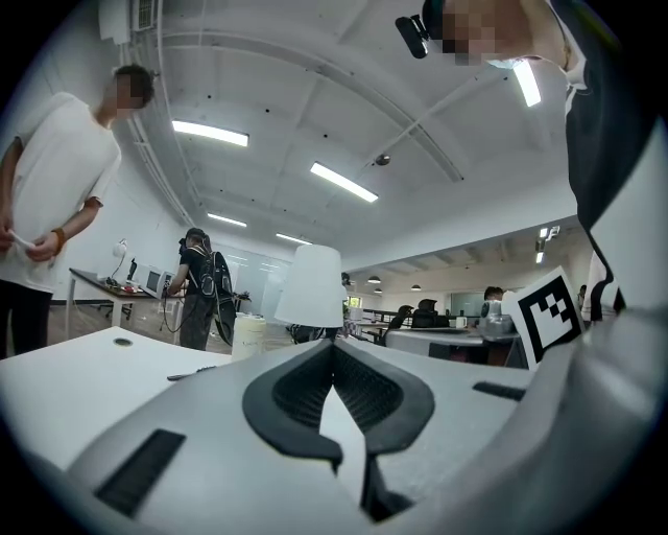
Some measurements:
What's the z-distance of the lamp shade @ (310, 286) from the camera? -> I'd estimate 31 cm.
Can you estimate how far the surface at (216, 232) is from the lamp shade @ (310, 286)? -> Roughly 595 cm.
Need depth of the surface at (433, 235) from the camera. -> 273 cm from the camera.
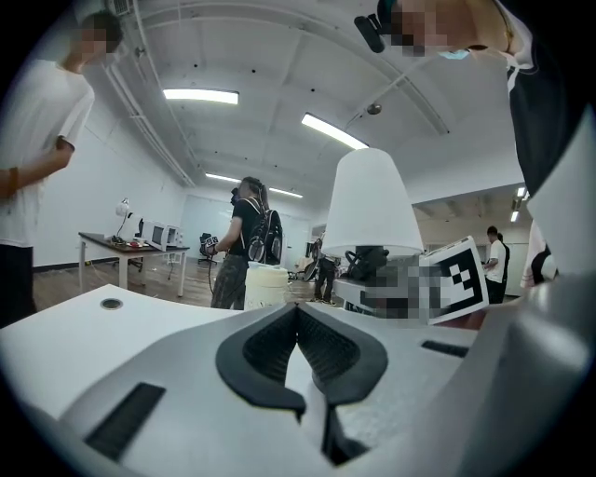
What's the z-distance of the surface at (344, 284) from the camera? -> I'd estimate 19 cm.
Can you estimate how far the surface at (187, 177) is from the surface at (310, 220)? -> Roughly 489 cm.
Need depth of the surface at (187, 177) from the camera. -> 350 cm from the camera.
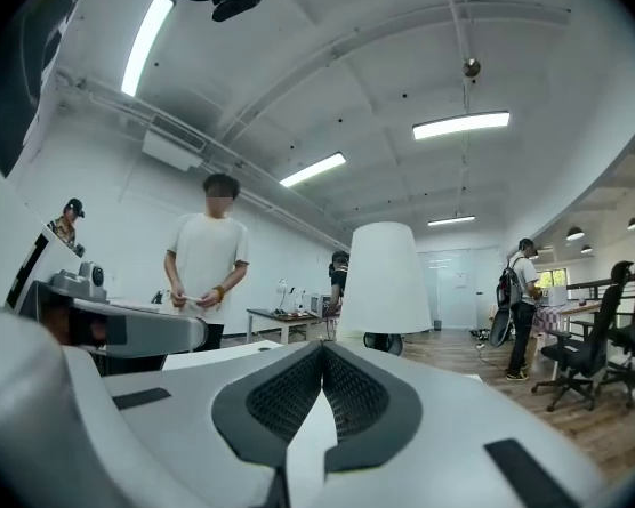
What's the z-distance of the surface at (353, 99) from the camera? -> I'd estimate 187 cm.
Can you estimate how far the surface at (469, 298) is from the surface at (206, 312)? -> Roughly 574 cm.
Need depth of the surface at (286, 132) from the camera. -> 251 cm from the camera.
